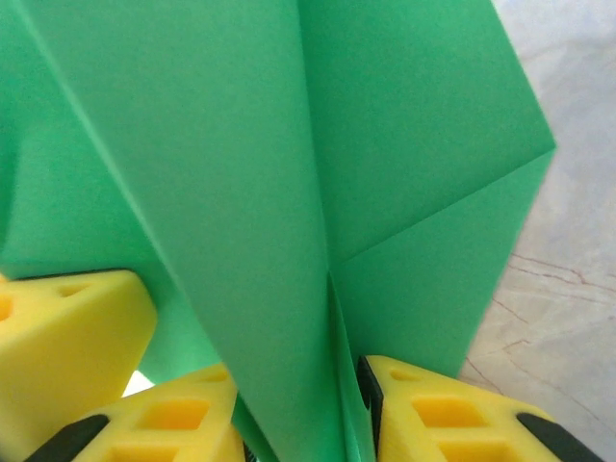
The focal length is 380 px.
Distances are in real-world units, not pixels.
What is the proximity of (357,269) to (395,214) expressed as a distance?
0.015 meters

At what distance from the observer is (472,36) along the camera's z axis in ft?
0.205

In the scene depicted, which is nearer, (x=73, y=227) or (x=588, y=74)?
(x=588, y=74)

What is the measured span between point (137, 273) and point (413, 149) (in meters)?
0.063

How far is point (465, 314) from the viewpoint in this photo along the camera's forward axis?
7.4 cm

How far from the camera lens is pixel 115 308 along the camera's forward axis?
0.076 meters

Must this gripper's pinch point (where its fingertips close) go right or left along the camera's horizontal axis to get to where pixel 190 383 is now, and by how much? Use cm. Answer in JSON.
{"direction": "left", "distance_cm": 2.4}

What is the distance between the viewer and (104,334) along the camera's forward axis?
7.3 centimetres

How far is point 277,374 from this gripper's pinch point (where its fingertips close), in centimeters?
3.1

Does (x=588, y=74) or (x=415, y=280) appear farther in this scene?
(x=415, y=280)

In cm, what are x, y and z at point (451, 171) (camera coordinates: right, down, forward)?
(2.7, -1.1, 6.9)

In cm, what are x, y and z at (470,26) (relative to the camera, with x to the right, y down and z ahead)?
(2.8, -3.4, 6.2)

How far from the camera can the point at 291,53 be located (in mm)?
72

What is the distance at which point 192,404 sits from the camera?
0.070 metres

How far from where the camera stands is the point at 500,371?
0.074 meters

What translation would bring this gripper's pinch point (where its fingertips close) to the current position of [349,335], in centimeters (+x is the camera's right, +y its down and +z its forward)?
(0.9, -1.2, -0.6)

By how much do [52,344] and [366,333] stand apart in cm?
6.0

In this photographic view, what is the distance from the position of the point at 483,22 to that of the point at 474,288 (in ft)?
0.152

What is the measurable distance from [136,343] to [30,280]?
2.5 centimetres

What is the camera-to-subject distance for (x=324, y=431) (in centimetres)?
8.1

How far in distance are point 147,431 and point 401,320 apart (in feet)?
0.169

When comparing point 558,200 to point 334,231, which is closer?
point 558,200

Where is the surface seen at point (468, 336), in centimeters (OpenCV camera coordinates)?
(3.3, 2.1, 7.5)

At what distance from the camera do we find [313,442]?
77 mm
